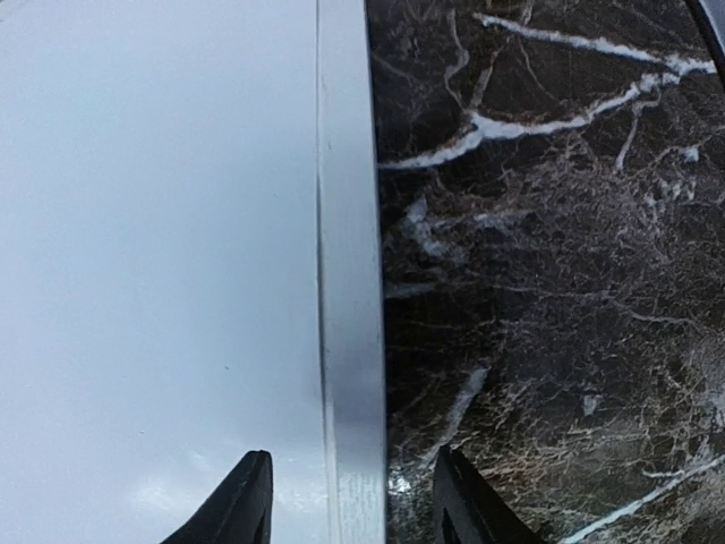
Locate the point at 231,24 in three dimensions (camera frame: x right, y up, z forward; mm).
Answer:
(-46, 94, 122)

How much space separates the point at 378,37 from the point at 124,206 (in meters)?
0.11

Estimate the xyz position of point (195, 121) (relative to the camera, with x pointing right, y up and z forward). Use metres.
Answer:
(-0.056, 0.053, 0.123)

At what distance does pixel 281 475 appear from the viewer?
0.402 ft

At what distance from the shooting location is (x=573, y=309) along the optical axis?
11.6 centimetres

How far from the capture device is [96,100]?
128 millimetres

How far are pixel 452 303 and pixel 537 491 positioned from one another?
8.1 centimetres

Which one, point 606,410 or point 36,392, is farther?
point 36,392

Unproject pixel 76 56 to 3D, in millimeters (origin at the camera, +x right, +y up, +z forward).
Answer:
(-129, 101, 130)

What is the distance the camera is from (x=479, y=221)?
0.395ft

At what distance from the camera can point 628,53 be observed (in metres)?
0.11

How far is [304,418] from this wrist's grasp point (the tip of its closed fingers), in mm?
32

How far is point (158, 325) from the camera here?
12.5cm

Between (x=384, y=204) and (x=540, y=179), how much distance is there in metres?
0.05

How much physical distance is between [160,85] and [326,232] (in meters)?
0.09

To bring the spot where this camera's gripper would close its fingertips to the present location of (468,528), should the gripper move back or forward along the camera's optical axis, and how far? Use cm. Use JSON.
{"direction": "back", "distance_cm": 2.3}

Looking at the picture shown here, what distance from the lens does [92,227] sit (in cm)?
12.8

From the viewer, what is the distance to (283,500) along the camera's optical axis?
0.12 meters

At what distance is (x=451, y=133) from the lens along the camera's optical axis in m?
0.12

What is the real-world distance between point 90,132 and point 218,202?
7.3cm

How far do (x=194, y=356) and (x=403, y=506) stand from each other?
9.3 centimetres

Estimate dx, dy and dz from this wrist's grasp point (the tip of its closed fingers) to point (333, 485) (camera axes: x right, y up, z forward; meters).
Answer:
(-0.007, -0.022, 0.027)

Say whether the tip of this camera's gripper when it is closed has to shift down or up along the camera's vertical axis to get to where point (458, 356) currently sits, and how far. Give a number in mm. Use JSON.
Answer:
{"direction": "up", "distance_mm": 25}
